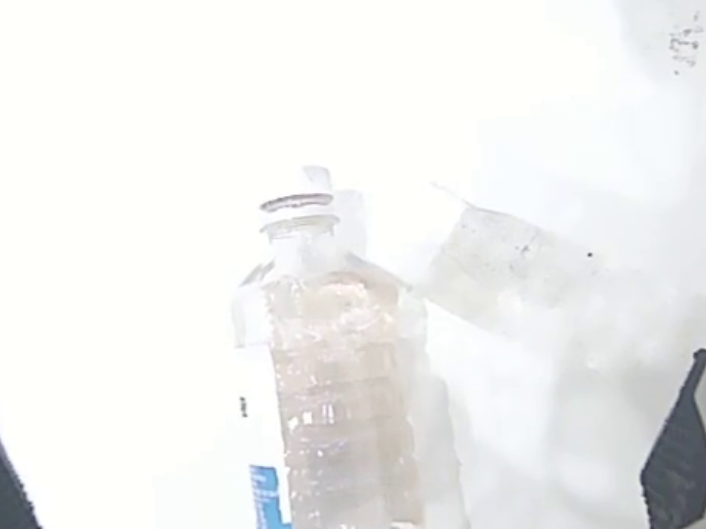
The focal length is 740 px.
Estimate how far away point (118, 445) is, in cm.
34.8
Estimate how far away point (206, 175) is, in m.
0.334
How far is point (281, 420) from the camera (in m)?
0.261
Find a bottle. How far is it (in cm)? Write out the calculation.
Pixel: (330, 335)
Edges: (242, 420), (409, 409)
Size in the image = sqrt((409 - 242)**2 + (420 - 409)**2) = 167 px
Physical size ~ 6.4 cm
Distance from the camera = focal length * physical size / size in the image = 740 * 6.4 / 167 = 28.4 cm
